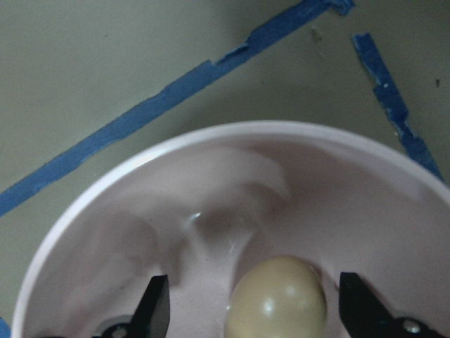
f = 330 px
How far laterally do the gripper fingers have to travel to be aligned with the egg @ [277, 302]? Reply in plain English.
The side-to-side move that centers the gripper on the egg @ [277, 302] is 1 cm right.
